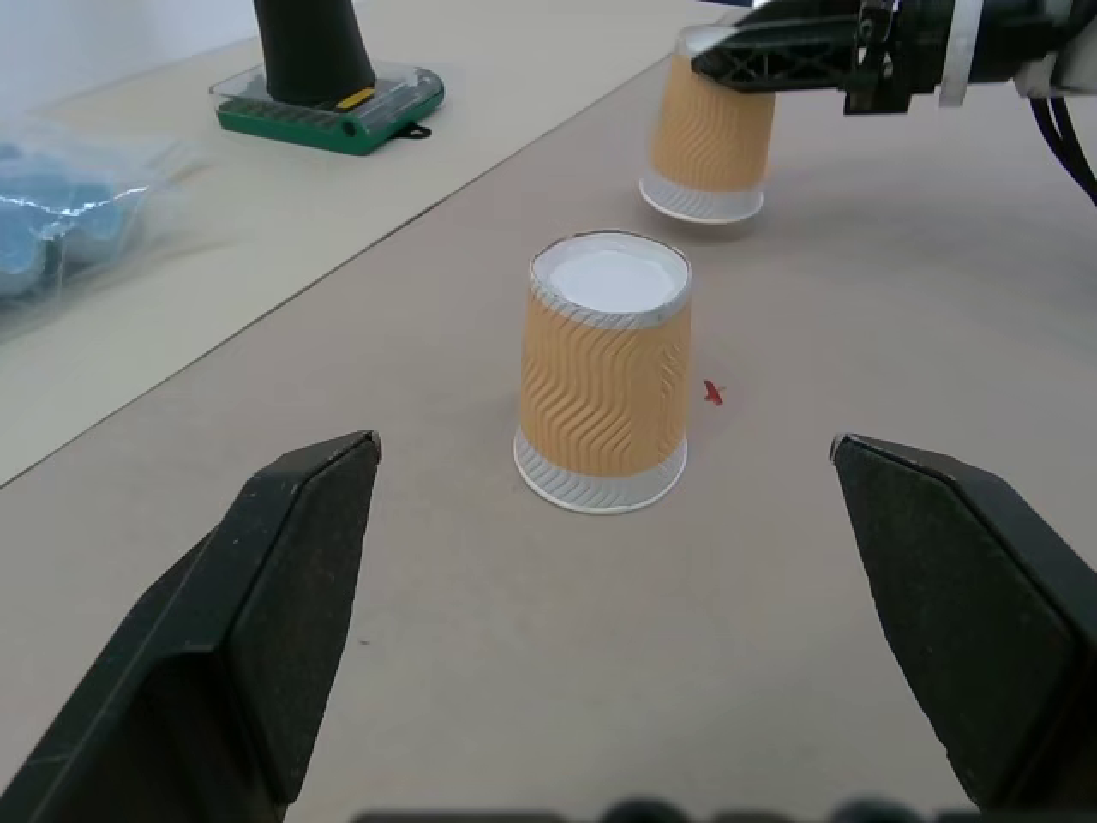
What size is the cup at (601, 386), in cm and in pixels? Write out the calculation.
Physical size ≈ 9.9 cm
Opposite edges: (597, 513), (607, 232)
Size in the image = √((607 - 597)² + (513 - 232)²) = 281 px
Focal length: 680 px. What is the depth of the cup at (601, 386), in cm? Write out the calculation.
Depth = focal length · physical size / size in the image = 680 · 9.9 / 281 = 24.0 cm
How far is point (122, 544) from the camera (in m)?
0.241
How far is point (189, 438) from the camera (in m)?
0.279
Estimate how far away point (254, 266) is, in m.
0.371
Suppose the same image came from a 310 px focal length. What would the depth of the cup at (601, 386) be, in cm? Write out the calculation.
Depth = focal length · physical size / size in the image = 310 · 9.9 / 281 = 10.9 cm
